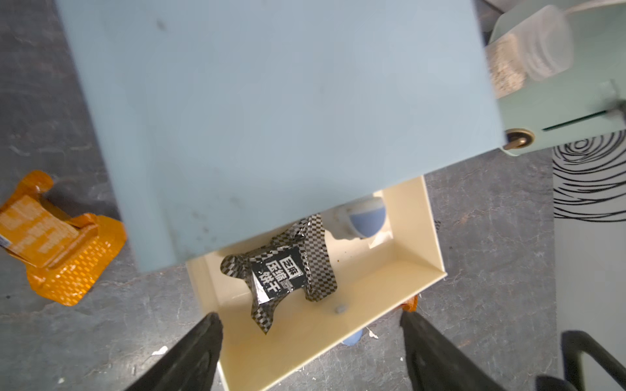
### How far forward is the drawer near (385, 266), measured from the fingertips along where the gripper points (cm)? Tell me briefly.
9.0 cm from the fingertips.

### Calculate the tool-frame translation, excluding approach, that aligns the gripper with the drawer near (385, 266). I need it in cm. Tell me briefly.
You'd move 6.9 cm to the right and 5.6 cm down.

